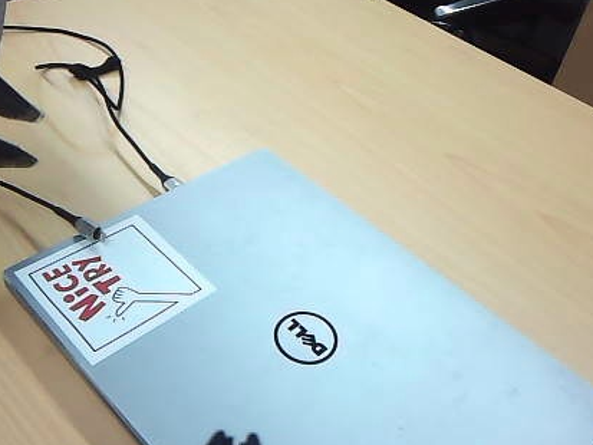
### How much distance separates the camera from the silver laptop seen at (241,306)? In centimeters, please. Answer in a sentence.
The silver laptop seen at (241,306) has a depth from the camera of 41.8 cm.

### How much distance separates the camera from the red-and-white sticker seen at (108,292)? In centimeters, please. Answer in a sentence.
The red-and-white sticker seen at (108,292) has a depth from the camera of 41.1 cm.

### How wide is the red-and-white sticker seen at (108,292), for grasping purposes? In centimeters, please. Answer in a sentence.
Measured across, the red-and-white sticker seen at (108,292) comes to 9.0 cm.

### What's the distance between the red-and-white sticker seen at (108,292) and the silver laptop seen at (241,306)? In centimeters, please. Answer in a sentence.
The red-and-white sticker seen at (108,292) and the silver laptop seen at (241,306) sit about 8.4 cm from each other.

